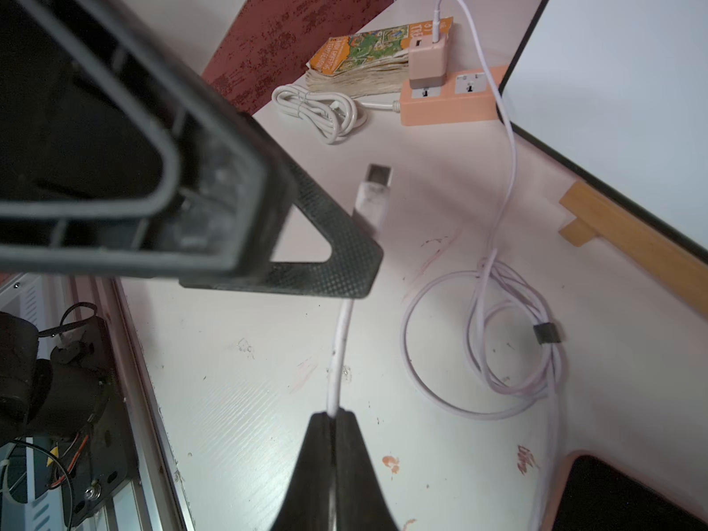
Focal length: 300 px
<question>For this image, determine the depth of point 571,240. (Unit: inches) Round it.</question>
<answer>Around 11 inches</answer>
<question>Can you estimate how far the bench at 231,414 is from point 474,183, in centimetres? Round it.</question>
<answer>Around 33 centimetres</answer>
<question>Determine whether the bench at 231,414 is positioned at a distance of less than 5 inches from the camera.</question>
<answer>No</answer>
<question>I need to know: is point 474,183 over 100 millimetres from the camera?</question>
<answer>Yes</answer>
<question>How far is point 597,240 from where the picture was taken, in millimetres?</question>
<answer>Around 279 millimetres</answer>
